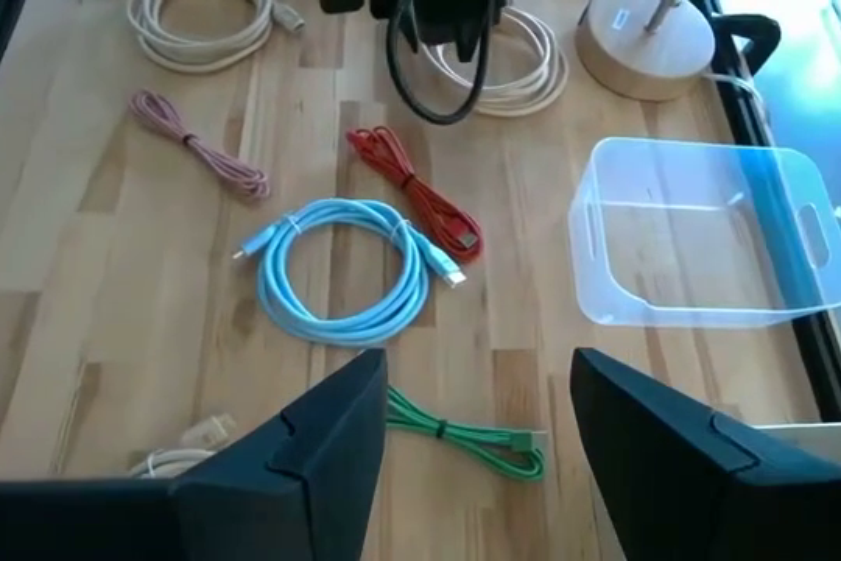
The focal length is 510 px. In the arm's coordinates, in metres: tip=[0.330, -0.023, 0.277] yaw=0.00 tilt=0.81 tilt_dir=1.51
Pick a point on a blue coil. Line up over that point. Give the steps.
Blue coil: pixel (346, 273)
Where the gripper would land: (424, 476)
Gap right in the picture: about -0.070 m
Gap up in the picture: about 0.159 m
Picture right, in the arm's axes = (cos(yaw), sin(yaw)) = (cos(0.00), sin(0.00)) = (1.000, 0.000)
Picture up, in the arm's axes = (-sin(yaw), cos(yaw)) = (0.000, 1.000)
Move = gap right * picture right + gap up * picture up = -0.070 * (1.000, 0.000) + 0.159 * (0.000, 1.000) = (-0.070, 0.159) m
New position = tip + move = (0.330, -0.023) + (-0.070, 0.159) = (0.260, 0.136) m
Length of the move = sqrt((-0.070)^2 + 0.159^2) = 0.174 m
Already lined up (within 0.02 m)? 0.174 >= 0.02, so no
